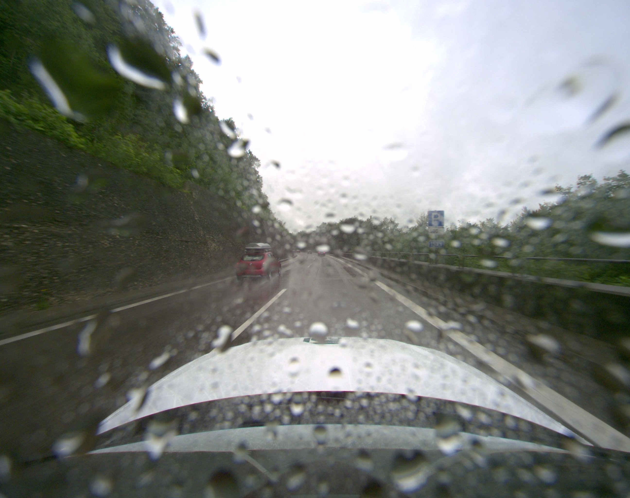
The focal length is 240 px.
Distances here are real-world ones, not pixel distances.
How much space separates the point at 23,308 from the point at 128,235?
4.22m

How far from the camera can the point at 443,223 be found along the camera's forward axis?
8875mm

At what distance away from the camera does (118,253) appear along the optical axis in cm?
863

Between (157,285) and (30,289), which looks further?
(157,285)

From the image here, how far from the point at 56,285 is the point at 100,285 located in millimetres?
1259

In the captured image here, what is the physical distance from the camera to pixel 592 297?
3.37 meters

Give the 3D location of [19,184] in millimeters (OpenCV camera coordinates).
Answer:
(-8009, -1665, 6300)

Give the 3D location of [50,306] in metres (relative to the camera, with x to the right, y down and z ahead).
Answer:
(-6.94, 1.51, 6.09)

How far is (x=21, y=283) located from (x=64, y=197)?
117 inches

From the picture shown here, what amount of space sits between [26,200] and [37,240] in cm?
108

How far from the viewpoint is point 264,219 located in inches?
1473

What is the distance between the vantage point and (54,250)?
663cm

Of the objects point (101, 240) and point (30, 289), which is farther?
point (101, 240)

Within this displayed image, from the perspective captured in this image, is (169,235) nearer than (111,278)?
No

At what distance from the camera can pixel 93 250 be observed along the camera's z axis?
770 cm

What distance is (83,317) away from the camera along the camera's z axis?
18.3 ft

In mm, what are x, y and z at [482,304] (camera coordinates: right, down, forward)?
(3752, 1285, 5434)

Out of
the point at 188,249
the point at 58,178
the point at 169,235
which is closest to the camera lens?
the point at 58,178

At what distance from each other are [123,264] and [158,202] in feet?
14.1

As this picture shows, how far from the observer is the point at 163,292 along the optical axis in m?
9.20

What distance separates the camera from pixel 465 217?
334 inches

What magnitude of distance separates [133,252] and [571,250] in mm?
26442

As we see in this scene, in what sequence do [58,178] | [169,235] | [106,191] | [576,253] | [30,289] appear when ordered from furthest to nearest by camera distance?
[576,253] → [169,235] → [106,191] → [58,178] → [30,289]
